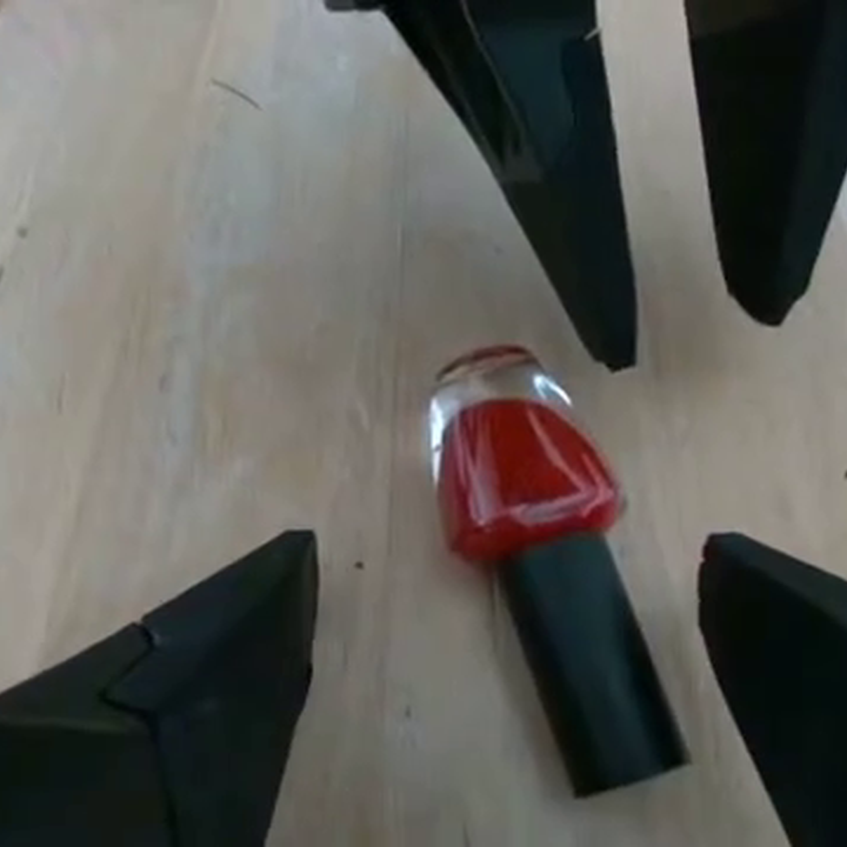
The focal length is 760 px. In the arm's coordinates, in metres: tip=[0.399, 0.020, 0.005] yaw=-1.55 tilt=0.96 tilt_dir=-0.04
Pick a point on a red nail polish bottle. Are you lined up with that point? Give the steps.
Red nail polish bottle: pixel (532, 530)
Spot straight below the gripper: (503, 557)
Gap right in the image ≈ 0.003 m
Gap up in the image ≈ 0.001 m
Image right, in the arm's axes = (cos(yaw), sin(yaw)) = (cos(-1.55), sin(-1.55)) = (0.021, -1.000)
Image up, in the arm's axes = (-sin(yaw), cos(yaw)) = (1.000, 0.021)
Move = gap right * image right + gap up * image up = 0.003 * (0.021, -1.000) + 0.001 * (1.000, 0.021) = (0.001, -0.003) m
New position = tip + move = (0.399, 0.020) + (0.001, -0.003) = (0.400, 0.017) m
Distance to move = sqrt(0.001^2 + (-0.003)^2) = 0.003 m
Lined up (within 0.02 m)? 0.003 < 0.02, so yes
